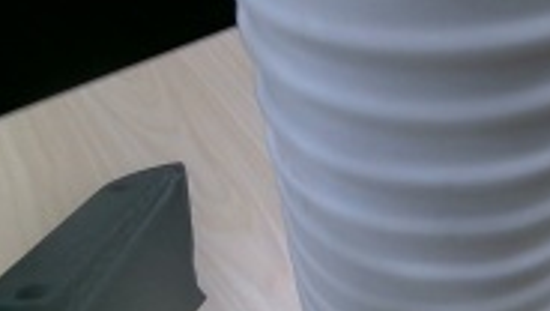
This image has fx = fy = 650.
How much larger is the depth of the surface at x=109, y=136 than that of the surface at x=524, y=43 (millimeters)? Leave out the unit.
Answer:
432
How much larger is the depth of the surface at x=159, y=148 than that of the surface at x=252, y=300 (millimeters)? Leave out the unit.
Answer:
126
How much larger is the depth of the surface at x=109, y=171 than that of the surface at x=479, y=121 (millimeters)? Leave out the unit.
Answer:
389
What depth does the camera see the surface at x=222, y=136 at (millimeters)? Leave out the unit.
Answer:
502
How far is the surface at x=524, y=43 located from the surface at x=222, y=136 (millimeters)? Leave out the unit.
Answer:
412
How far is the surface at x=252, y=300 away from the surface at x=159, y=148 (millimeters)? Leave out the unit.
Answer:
170
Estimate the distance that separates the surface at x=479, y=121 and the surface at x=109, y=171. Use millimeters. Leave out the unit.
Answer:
417
